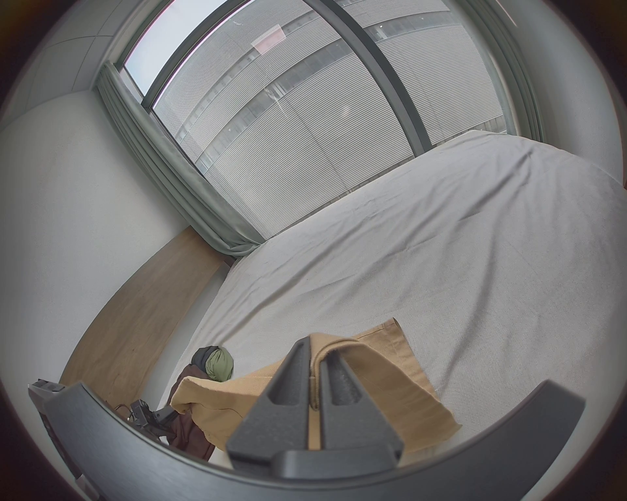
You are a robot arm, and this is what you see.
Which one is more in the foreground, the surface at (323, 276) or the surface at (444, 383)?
the surface at (444, 383)

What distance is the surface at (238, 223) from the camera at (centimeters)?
119.9 cm

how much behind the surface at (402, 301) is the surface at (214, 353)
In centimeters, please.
16.9 cm

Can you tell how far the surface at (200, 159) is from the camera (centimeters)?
105.1 cm

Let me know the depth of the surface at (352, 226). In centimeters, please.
65.1 cm

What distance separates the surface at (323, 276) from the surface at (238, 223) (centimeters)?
94.5 cm

